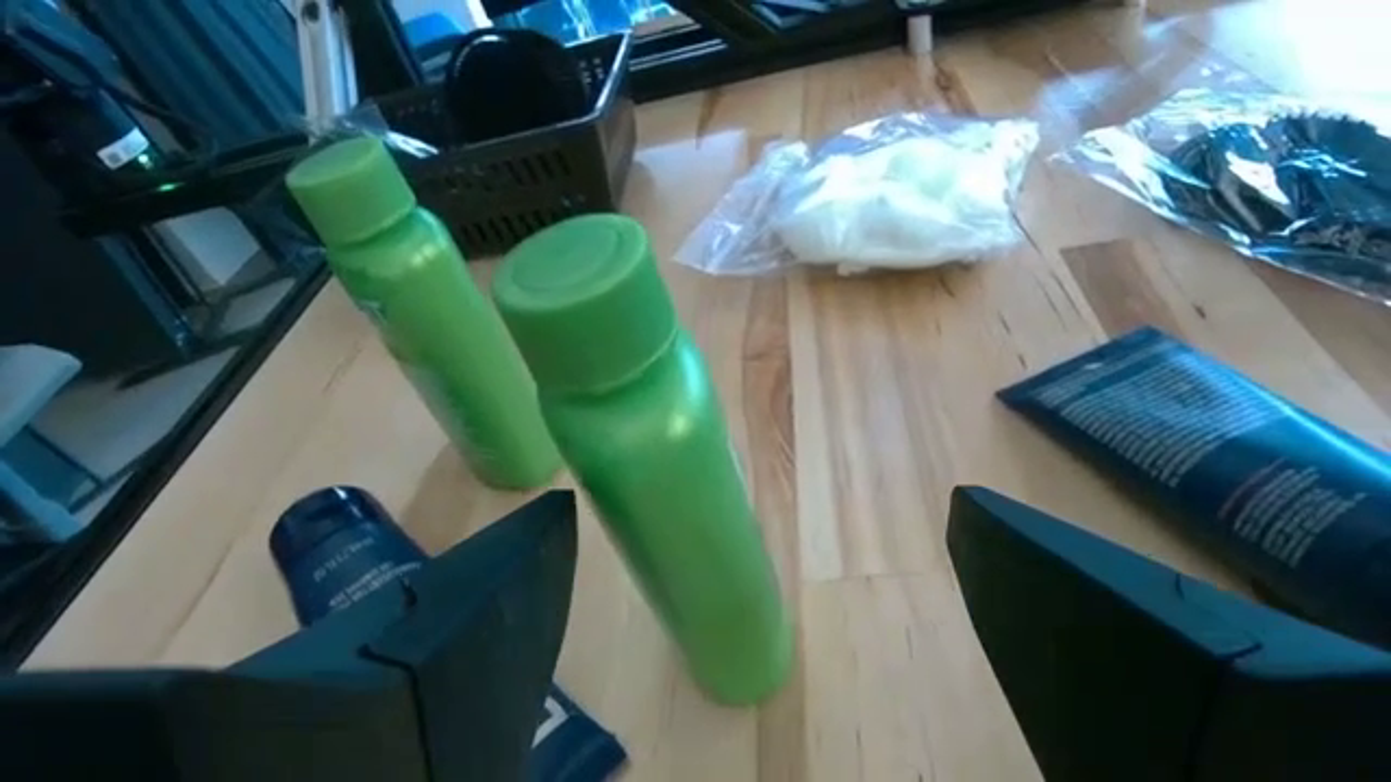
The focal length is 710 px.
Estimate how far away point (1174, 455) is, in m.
0.144
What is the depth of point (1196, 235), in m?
0.212
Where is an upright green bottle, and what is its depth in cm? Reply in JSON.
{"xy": [650, 478], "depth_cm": 9.9}
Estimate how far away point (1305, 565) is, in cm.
11.9
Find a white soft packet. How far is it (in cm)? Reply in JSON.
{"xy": [903, 185], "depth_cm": 22.4}
